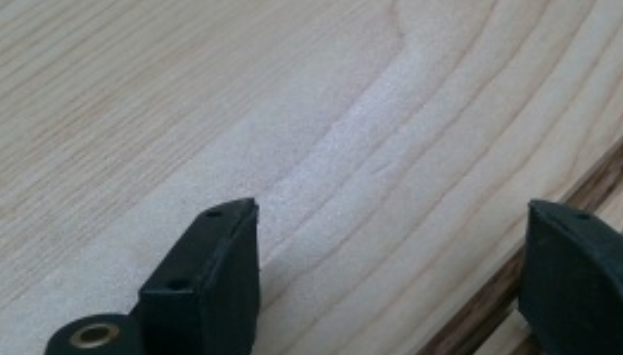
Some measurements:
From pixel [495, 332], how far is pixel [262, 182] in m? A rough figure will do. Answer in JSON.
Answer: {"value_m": 0.06}
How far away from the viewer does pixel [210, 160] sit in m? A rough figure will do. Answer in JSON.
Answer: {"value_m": 0.12}
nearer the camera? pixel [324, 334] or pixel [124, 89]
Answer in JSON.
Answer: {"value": "pixel [324, 334]"}
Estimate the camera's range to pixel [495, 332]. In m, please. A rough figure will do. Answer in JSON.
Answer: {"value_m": 0.10}
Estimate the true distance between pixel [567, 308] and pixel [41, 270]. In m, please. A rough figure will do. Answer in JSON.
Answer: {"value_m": 0.10}
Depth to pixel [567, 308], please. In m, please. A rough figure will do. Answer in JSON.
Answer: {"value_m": 0.08}
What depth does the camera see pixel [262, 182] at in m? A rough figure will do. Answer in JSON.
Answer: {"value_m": 0.12}
